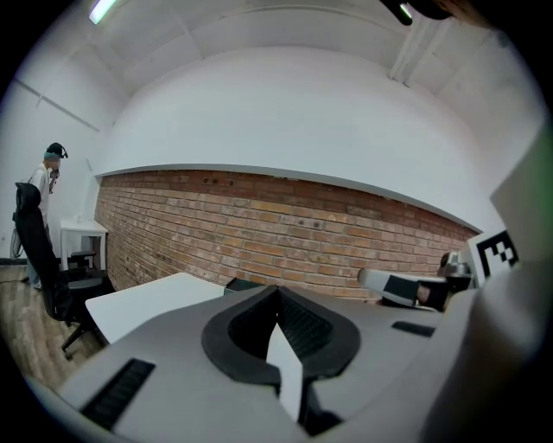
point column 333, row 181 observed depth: 0.621 meters
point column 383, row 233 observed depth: 0.661 meters
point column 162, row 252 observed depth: 0.766 meters
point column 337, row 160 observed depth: 0.578 meters
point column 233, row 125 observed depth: 0.649 meters
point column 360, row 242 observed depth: 0.668 meters
